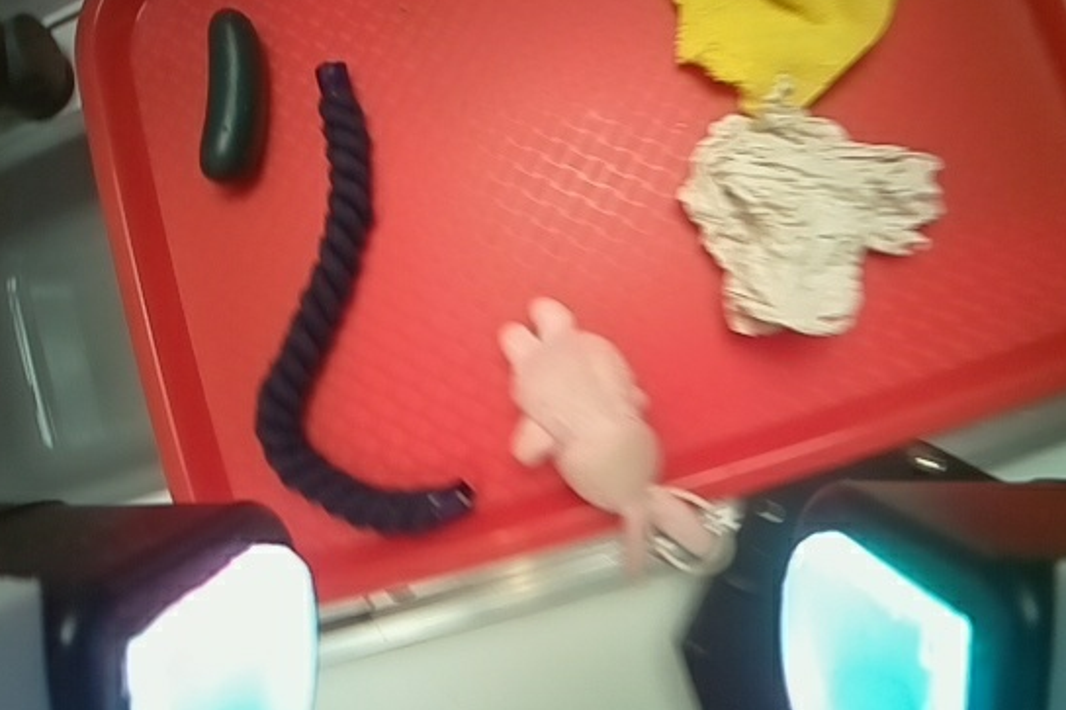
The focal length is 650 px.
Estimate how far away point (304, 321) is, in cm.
27.0
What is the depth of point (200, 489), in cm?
27.3
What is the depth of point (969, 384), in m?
0.247
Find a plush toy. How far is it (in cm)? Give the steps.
Position in the image: (583, 401)
Edge pixels: (528, 321), (647, 558)
Size in pixels = √((647 − 528)² + (558 − 321)²) = 265 px
Physical size ≈ 10.4 cm
Depth = focal length × physical size / size in pixels = 650 × 10.4 / 265 = 25.5 cm
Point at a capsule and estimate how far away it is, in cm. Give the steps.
Position in the image: (231, 94)
Edge pixels: (228, 179), (240, 12)
Size in pixels = √((240 − 228)² + (179 − 12)²) = 167 px
Physical size ≈ 7.4 cm
Depth = focal length × physical size / size in pixels = 650 × 7.4 / 167 = 28.8 cm
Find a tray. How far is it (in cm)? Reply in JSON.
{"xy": [1023, 128], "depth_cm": 25.5}
